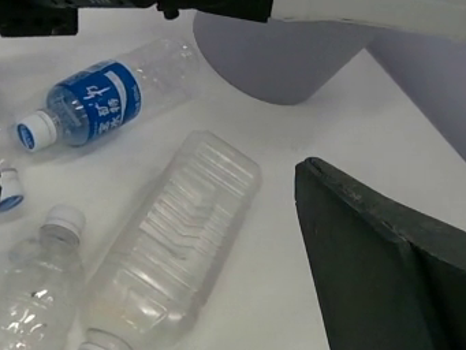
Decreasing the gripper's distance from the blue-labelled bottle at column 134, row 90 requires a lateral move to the left.
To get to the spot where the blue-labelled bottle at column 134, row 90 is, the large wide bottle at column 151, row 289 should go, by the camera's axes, 2.0 cm left, 14.0 cm up and 14.8 cm forward.
